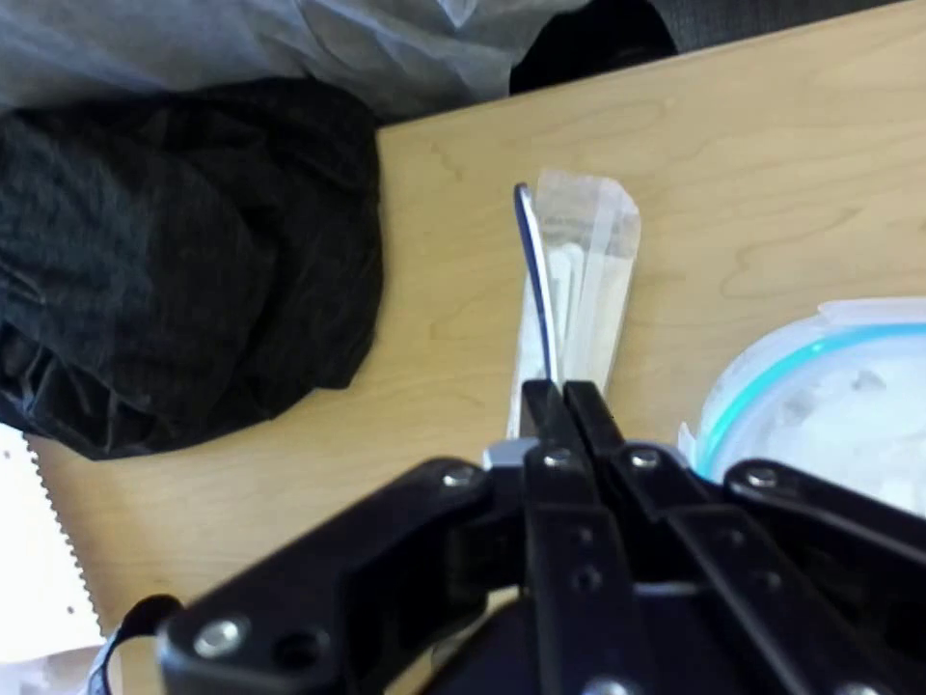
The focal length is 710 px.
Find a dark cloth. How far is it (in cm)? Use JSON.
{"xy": [134, 286], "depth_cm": 32.2}
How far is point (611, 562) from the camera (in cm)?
9.2
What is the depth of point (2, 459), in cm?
46.8
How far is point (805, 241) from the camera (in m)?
0.346
